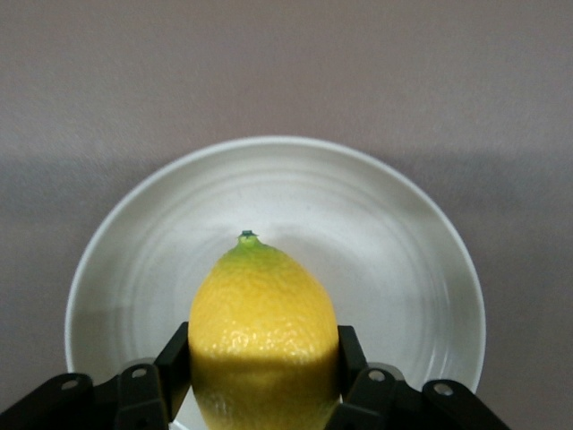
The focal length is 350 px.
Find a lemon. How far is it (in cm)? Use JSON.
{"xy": [263, 331], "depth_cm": 11.9}
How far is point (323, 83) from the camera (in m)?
0.171
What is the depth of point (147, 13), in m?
0.164
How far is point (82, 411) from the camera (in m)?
0.101
